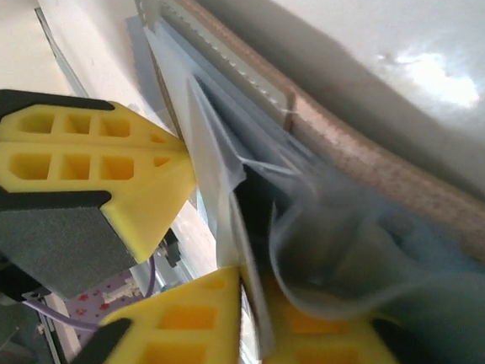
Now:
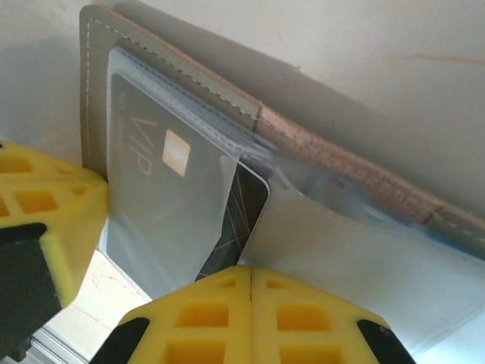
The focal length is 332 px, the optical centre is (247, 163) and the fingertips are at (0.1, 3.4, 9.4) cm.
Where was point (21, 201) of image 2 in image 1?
[104, 166]
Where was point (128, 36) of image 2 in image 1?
[167, 4]
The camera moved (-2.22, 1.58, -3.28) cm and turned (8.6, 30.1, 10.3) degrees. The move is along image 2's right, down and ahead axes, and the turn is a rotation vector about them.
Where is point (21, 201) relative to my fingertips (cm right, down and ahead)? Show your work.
In image 1: (104, 166)
Lens distortion: small
Corrected for the turn = (104, 166) rotated by (-8.6, -30.1, -10.3) degrees = (-197, 296)
Parallax in x = -197 - 21 = -218 px
Pixels from centre = -197 - 247 = -444 px
Depth = (focal length * move right - pixels from centre * move ahead) / parallax = (332 * (-2.22) - (-444) * (-3.28)) / (-218) = (-737.04 - 1456.32) / (-218) = -2193.36 / (-218) = 10.1 cm
Right of the camera = (x - centre x) * depth / focal length = (21 - 247) * 10.1 / 332 = -6.9 cm
Down from the camera = (y - centre y) * depth / focal length = (201 - 163) * 10.1 / 332 = 1.2 cm
Offset = (right, down, depth) - fingertips = (-6.9, 1.2, 10.1) - (0.1, 3.4, 9.4) = (-7.0, -2.2, 0.7) cm
Between the fingers? no
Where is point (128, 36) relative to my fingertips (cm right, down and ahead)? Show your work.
In image 1: (167, 4)
Lens distortion: small
Corrected for the turn = (167, 4) rotated by (-8.6, -30.1, -10.3) degrees = (-89, 58)
Parallax in x = -89 - 128 = -217 px
Pixels from centre = -89 - 247 = -336 px
Depth = (focal length * move right - pixels from centre * move ahead) / parallax = (332 * (-2.22) - (-336) * (-3.28)) / (-217) = (-737.04 - 1102.08) / (-217) = -1839.12 / (-217) = 8.5 cm
Right of the camera = (x - centre x) * depth / focal length = (128 - 247) * 8.5 / 332 = -3.0 cm
Down from the camera = (y - centre y) * depth / focal length = (36 - 163) * 8.5 / 332 = -3.3 cm
Offset = (right, down, depth) - fingertips = (-3.0, -3.3, 8.5) - (0.1, 3.4, 9.4) = (-3.1, -6.7, -0.9) cm
Between the fingers? no
